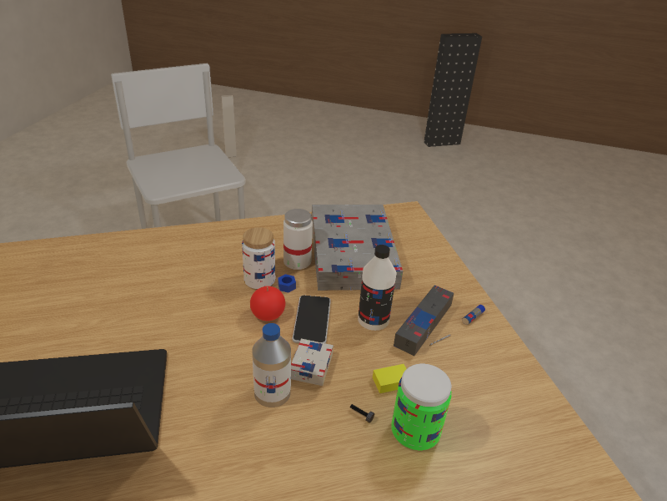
From the lens, the spot at (x=494, y=287) is about 2.63 metres away.
The actual distance between the box located at (x=423, y=320) and the spot at (x=534, y=316) is close to 1.51 metres.
Relative to the camera, the box located at (x=423, y=320) sits at a depth of 1.16 metres.
The segment joining the spot at (x=403, y=222) and the battery located at (x=473, y=314) has a length of 0.41 metres.
